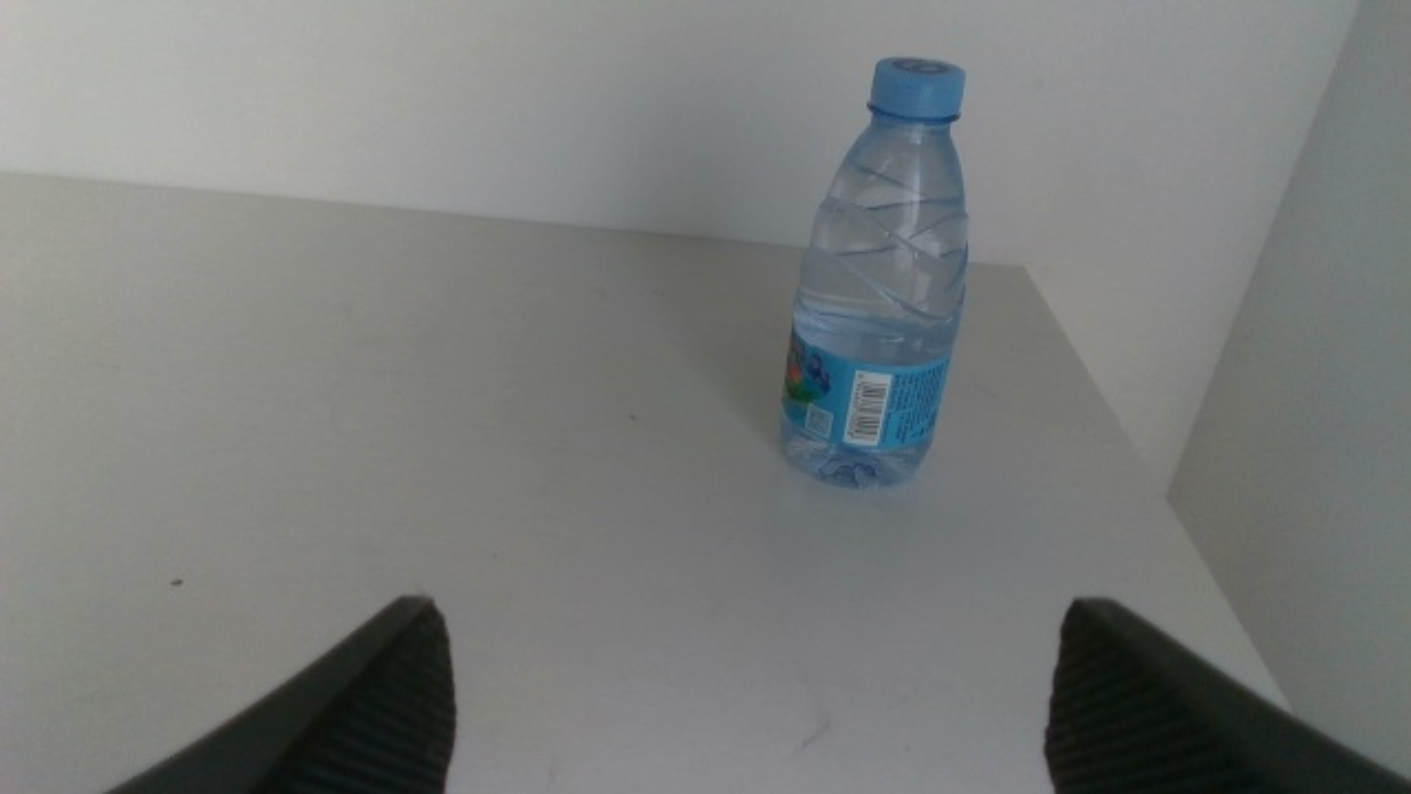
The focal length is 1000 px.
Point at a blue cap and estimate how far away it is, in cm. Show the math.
Location: (918, 87)
Edge pixels: (873, 81), (960, 96)
Size in the image = sqrt((960 - 873)**2 + (96 - 81)**2) = 88 px
True size ~ 3.1 cm
Depth = focal length * true size / size in the image = 1000 * 3.1 / 88 = 35.2 cm
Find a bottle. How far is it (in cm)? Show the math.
Location: (878, 298)
Edge pixels: (806, 256), (964, 288)
Size in the image = sqrt((964 - 806)**2 + (288 - 256)**2) = 161 px
True size ~ 6.2 cm
Depth = focal length * true size / size in the image = 1000 * 6.2 / 161 = 38.5 cm
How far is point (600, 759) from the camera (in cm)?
29.3
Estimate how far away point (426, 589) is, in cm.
34.7
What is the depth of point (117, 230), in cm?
56.7
